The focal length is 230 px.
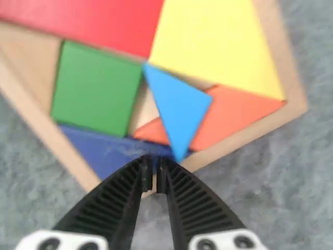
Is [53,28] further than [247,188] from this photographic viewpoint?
No

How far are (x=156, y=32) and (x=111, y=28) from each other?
1.8cm

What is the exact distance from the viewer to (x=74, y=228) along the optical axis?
78mm

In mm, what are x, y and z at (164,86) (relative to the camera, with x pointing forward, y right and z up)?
(104, -3, 17)

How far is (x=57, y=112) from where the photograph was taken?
108 millimetres

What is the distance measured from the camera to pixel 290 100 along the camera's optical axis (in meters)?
0.117

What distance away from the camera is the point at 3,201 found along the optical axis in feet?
0.440

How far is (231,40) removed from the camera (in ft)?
0.339

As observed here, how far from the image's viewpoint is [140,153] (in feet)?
0.395

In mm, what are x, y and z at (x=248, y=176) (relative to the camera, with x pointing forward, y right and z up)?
(140, 46, -30)

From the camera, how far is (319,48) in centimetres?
11.9

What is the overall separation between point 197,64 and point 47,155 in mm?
92

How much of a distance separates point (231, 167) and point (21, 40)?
12.2 cm

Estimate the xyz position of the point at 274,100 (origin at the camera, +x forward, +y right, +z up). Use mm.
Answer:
(115, 50, 12)

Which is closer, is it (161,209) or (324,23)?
(324,23)

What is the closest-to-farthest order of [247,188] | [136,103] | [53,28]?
[53,28]
[136,103]
[247,188]

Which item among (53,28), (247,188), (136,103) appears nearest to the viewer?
(53,28)

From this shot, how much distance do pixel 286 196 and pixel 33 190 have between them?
151 millimetres

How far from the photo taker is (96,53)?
10.0 cm

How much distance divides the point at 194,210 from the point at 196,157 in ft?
0.131

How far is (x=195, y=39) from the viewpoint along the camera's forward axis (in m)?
0.102

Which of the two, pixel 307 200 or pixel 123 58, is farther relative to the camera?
pixel 307 200

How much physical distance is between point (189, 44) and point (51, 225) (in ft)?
0.433
